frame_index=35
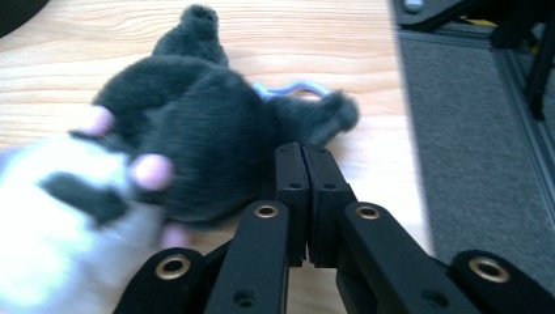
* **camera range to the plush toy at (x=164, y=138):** 10 centimeters
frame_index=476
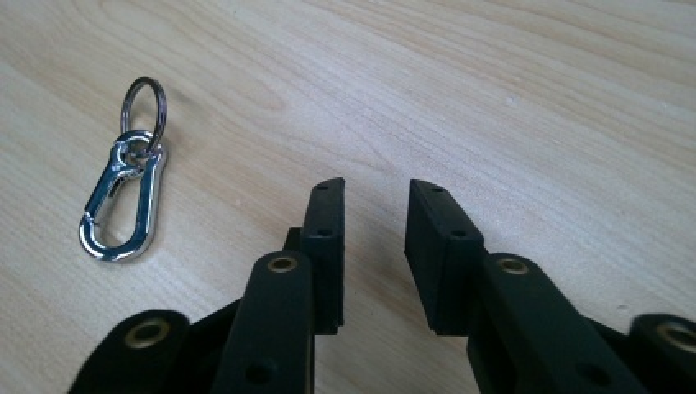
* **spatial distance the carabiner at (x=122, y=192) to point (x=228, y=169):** 4 centimeters
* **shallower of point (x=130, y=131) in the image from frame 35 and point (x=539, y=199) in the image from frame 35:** point (x=130, y=131) in the image from frame 35
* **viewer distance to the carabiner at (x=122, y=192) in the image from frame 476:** 13 centimeters
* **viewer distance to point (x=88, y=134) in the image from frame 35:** 10 centimeters
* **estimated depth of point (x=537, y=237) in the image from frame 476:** 12 centimeters
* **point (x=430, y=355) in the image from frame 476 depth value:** 11 centimeters
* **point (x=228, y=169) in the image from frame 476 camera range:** 13 centimeters
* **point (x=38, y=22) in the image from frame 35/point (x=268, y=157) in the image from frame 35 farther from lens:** point (x=38, y=22) in the image from frame 35
